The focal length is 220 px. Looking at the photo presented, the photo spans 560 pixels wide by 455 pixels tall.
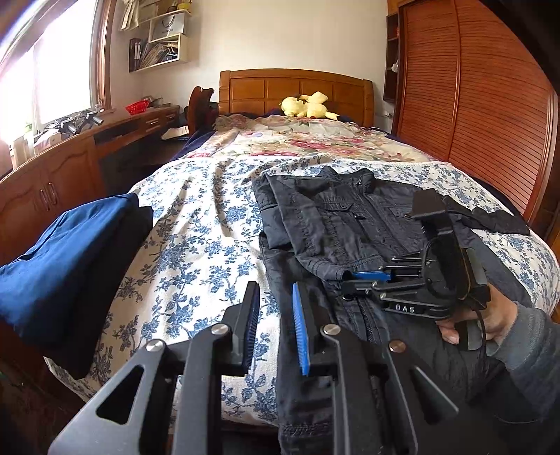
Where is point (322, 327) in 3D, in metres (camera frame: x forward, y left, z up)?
(0.081, -0.018, -0.039)

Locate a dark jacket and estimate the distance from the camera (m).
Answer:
[336, 224], 0.376 m

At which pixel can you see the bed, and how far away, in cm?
[196, 224], 42.1 cm

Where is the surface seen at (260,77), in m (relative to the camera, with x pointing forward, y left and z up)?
(1.555, 0.155, 1.379)

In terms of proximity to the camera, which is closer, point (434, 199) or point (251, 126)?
point (434, 199)

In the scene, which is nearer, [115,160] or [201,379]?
[201,379]

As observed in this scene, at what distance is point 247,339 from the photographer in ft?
0.251

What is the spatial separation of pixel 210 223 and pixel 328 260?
246 millimetres

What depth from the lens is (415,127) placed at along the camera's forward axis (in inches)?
49.77

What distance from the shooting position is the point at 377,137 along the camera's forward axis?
4.457 feet

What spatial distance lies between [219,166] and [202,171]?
61 millimetres

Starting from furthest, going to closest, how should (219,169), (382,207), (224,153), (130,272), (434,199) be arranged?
1. (224,153)
2. (219,169)
3. (382,207)
4. (130,272)
5. (434,199)

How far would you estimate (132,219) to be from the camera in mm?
334

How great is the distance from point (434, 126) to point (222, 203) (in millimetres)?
1467

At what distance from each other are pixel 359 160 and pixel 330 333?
2.920ft

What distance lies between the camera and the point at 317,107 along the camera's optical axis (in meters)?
1.548

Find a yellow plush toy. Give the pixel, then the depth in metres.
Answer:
(308, 105), 1.556 metres

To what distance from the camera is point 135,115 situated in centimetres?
106.8

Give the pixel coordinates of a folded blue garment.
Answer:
(67, 252)

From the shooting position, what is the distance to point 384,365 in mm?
60

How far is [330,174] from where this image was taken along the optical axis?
62.2cm

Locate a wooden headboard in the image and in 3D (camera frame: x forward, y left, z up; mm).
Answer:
[298, 89], at (1611, -176, 1274)
